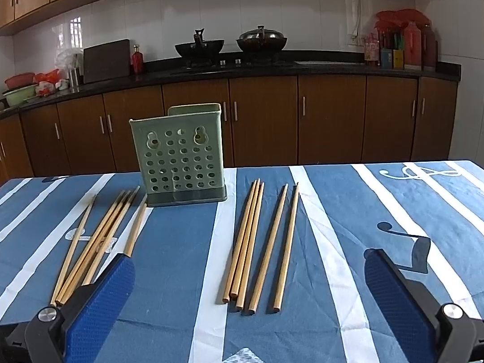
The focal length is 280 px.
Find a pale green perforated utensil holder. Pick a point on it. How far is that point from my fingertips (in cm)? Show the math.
Where the fingertips would meet: at (253, 251), depth ~ 12.9 cm
Pale green perforated utensil holder: at (179, 153), depth ~ 39.2 cm
Ahead = object depth - fingertip depth = 39.2 - 12.9 = 26.3 cm
Right of the fingertips ~ -10.4 cm
Down from the fingertips ~ -6.8 cm
Straight-line distance = sqrt(ahead**2 + right**2 + down**2) = sqrt(26.3**2 + (-10.4)**2 + (-6.8)**2) = 29.1 cm
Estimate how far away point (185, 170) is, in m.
0.41
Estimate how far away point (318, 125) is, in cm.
155.1
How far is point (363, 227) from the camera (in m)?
0.35
